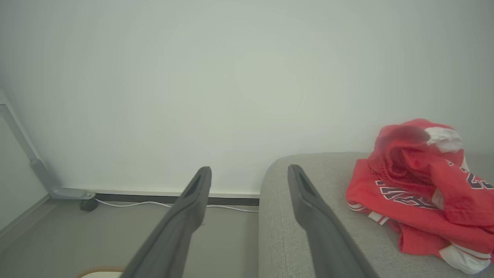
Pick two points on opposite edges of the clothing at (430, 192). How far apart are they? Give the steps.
Physical size ≈ 17.4 cm
Edges: (411, 254), (452, 128)
Apparent size = √((452 - 411)² + (254 - 128)²) = 133 px
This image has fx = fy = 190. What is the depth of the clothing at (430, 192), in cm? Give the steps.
Distance = focal length · physical size / apparent size = 190 · 17.4 / 133 = 24.9 cm
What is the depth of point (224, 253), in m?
0.65
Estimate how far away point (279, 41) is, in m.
0.53
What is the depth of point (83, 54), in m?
0.57
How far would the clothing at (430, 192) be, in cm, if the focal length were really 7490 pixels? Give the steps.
Distance = focal length · physical size / apparent size = 7490 · 17.4 / 133 = 979.9 cm
